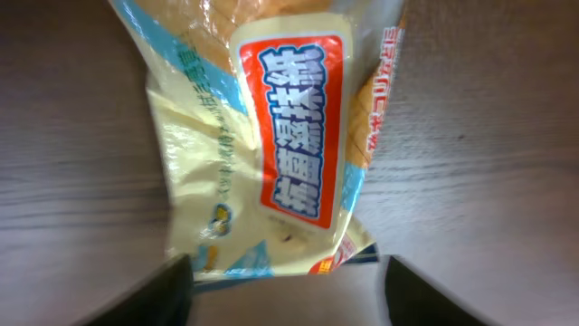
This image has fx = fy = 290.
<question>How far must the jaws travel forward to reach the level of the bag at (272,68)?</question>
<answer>52 millimeters</answer>
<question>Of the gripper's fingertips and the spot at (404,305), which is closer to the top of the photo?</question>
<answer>the gripper's fingertips</answer>
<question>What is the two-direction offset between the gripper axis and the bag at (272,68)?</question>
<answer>left by 6 millimeters, then up by 56 millimeters</answer>
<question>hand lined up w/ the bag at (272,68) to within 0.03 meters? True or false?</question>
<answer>false</answer>
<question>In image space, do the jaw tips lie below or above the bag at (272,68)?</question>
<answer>below</answer>
